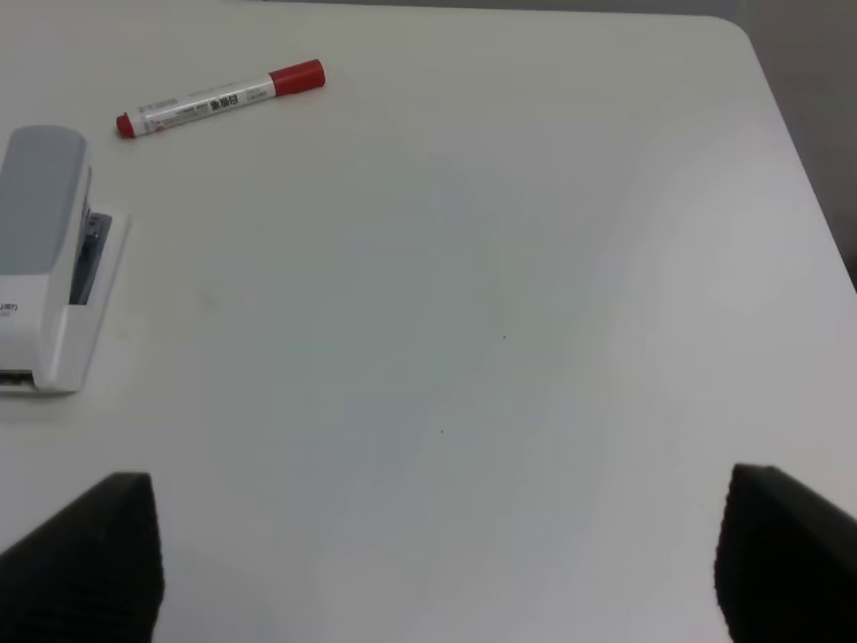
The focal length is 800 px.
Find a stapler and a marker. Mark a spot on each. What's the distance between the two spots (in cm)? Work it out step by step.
Stapler: pixel (47, 253), depth ~ 38.9 cm
Marker: pixel (221, 98), depth ~ 56.0 cm
Difference in the image plane ~ 12.9 cm
Depth difference = 56.0 - 38.9 = 17.1 cm
Total distance = sqrt(difference in the image plane**2 + depth difference**2) = sqrt(12.9**2 + 17.1**2) = 21.4 cm
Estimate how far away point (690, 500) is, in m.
0.403
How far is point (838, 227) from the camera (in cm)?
98.7
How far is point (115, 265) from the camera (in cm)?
48.2
